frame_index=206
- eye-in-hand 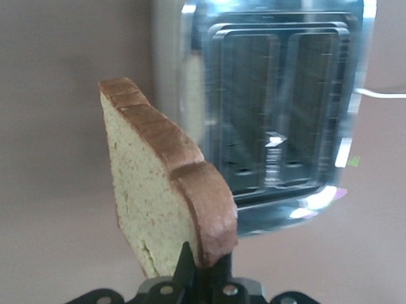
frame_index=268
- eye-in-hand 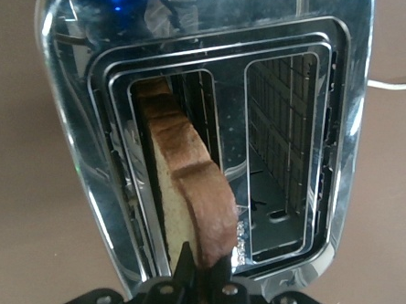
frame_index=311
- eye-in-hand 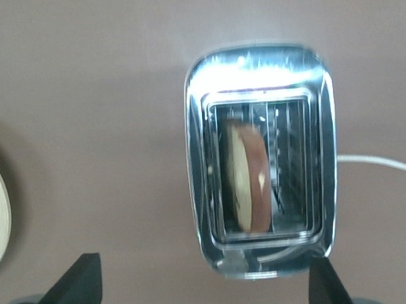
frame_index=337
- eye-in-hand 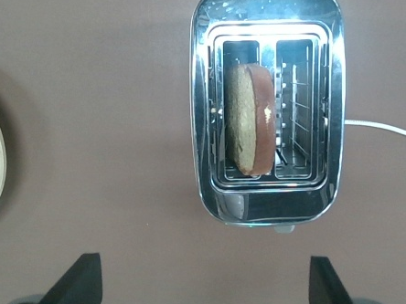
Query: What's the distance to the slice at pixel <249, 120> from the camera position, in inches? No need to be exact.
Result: Approx. 12 in.
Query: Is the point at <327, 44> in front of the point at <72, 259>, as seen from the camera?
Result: Yes.
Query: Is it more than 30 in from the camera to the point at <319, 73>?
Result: No.
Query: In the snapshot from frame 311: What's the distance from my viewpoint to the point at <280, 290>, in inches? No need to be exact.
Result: Approx. 23 in.
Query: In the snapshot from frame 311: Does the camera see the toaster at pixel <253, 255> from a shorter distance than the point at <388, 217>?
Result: Yes.
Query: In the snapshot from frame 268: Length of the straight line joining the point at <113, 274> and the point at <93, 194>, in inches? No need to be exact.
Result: Approx. 13 in.
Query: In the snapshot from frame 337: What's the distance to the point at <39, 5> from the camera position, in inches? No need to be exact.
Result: Approx. 21 in.
